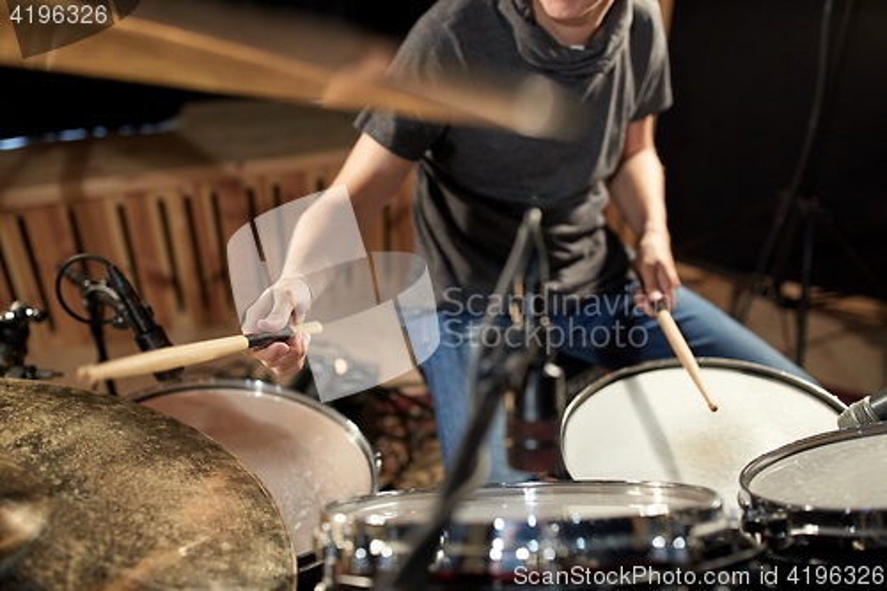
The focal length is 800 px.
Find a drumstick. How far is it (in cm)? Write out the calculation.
Position in the image: (185, 354)
Endpoints: (77, 377), (321, 325)
Apparent size = sqrt((321 - 77)**2 + (377 - 325)**2) = 249 px
Actual size ~ 33.9 cm
Depth = focal length * actual size / apparent size = 800 * 33.9 / 249 = 108.9 cm
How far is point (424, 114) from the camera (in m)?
1.585
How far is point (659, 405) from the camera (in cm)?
148.1
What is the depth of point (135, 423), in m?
1.179
